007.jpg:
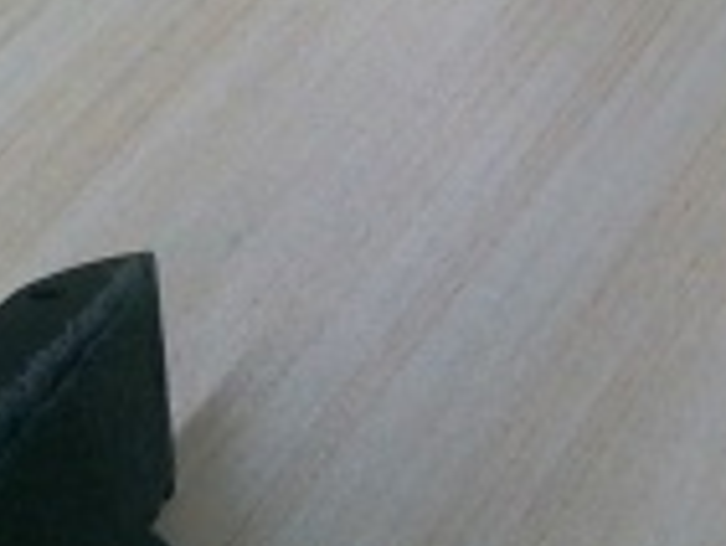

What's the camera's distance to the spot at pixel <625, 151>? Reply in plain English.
Measured from the camera, the spot at pixel <625, 151> is 0.118m away.
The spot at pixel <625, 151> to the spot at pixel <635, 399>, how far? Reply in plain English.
The 3D distance between the spot at pixel <625, 151> and the spot at pixel <635, 399> comes to 0.028m.
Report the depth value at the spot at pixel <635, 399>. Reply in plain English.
Seen from the camera, the spot at pixel <635, 399> lies at a depth of 0.106m.
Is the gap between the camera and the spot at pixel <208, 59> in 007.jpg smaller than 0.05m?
no
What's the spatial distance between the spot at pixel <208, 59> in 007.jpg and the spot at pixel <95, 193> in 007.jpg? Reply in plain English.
Measured point to point, the spot at pixel <208, 59> in 007.jpg and the spot at pixel <95, 193> in 007.jpg are 0.020m apart.
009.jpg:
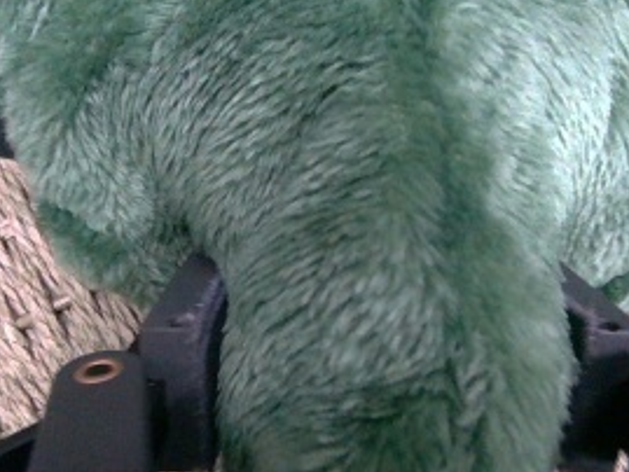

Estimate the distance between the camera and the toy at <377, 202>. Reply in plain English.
The estimated depth of the toy at <377, 202> from the camera is 0.069m.
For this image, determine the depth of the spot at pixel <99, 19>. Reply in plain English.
The spot at pixel <99, 19> has a depth from the camera of 0.083m.
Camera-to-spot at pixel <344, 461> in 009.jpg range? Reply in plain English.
Measured from the camera, the spot at pixel <344, 461> in 009.jpg is 0.061m away.
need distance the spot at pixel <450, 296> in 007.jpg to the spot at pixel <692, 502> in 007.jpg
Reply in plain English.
The spot at pixel <450, 296> in 007.jpg and the spot at pixel <692, 502> in 007.jpg are 0.031m apart.
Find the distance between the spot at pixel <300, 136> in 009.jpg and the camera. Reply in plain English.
In camera coordinates, the spot at pixel <300, 136> in 009.jpg has a depth of 0.075m.
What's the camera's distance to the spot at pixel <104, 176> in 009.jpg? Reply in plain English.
The z-distance from the camera to the spot at pixel <104, 176> in 009.jpg is 0.088m.
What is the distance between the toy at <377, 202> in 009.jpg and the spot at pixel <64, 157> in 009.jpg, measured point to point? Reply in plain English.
The toy at <377, 202> in 009.jpg and the spot at pixel <64, 157> in 009.jpg are 0.056m apart.
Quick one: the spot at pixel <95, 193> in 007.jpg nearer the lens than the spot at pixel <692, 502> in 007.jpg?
no
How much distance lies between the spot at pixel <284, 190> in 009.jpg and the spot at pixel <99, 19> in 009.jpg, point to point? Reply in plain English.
A straight line from the spot at pixel <284, 190> in 009.jpg to the spot at pixel <99, 19> in 009.jpg would be 0.043m long.
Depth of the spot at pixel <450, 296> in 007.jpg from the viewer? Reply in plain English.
The image puts the spot at pixel <450, 296> in 007.jpg at a depth of 0.113m.
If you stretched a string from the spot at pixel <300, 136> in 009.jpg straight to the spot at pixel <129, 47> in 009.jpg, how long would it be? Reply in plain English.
A straight line from the spot at pixel <300, 136> in 009.jpg to the spot at pixel <129, 47> in 009.jpg would be 0.033m long.
